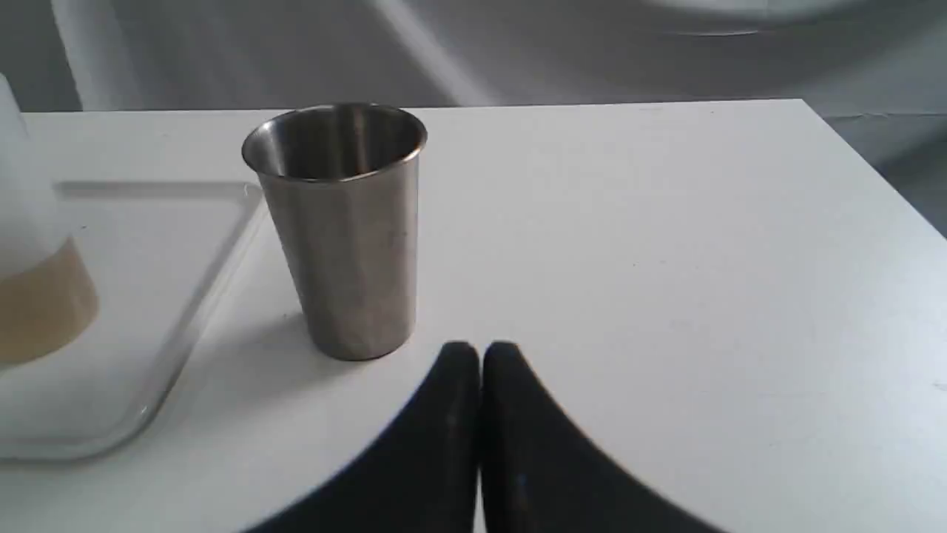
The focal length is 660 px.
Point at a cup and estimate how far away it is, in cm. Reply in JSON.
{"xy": [344, 237], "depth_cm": 30.9}
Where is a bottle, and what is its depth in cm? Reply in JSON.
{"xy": [30, 281], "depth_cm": 34.9}
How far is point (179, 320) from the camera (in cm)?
39.2
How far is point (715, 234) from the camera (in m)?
0.483
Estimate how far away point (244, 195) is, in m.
0.519
